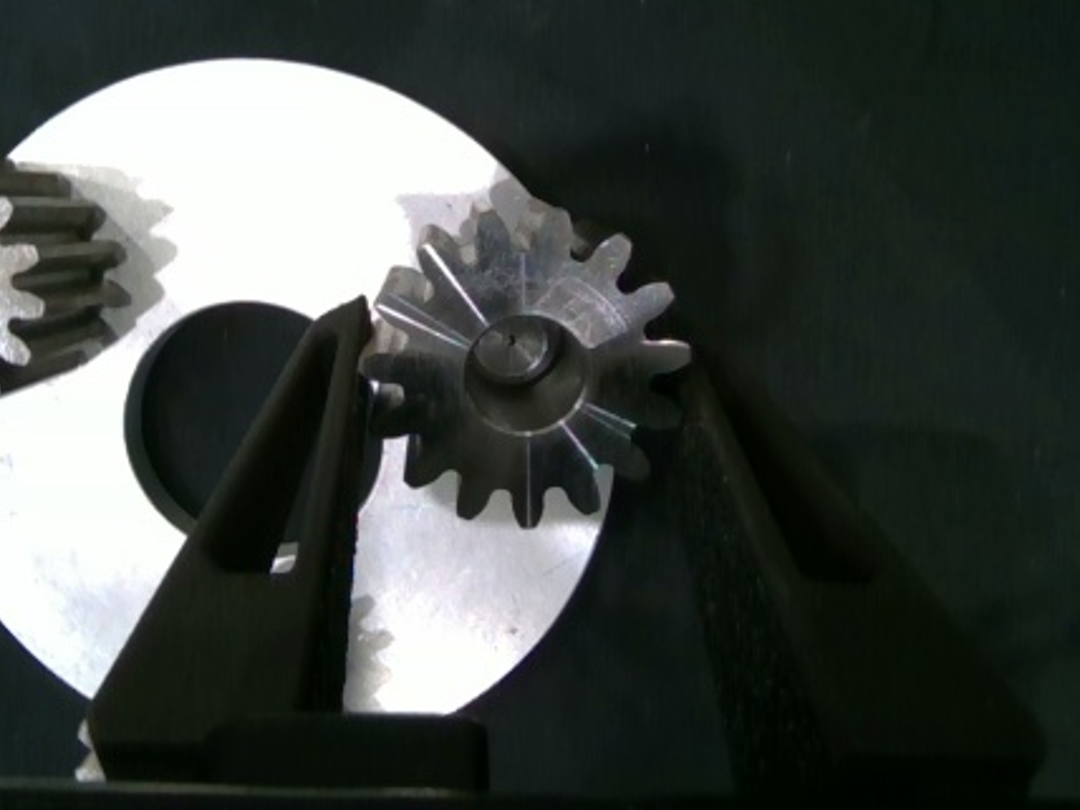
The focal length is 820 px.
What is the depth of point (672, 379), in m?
0.109
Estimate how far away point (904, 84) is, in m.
0.147
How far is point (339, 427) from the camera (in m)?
0.093
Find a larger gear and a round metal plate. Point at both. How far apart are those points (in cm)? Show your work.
Larger gear: pixel (538, 420), depth ~ 10.8 cm
Round metal plate: pixel (271, 175), depth ~ 14.8 cm
Offset across the image ~ 6.0 cm
Depth offset = 14.8 - 10.8 = 4.0 cm
Distance = sqrt(offset across the image**2 + depth offset**2) = sqrt(6.0**2 + 4.0**2) = 7.2 cm
